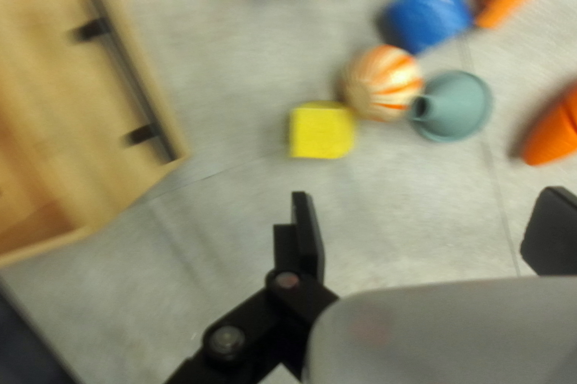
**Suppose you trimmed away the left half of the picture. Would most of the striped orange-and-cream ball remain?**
Yes

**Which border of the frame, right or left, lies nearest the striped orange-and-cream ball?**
Right

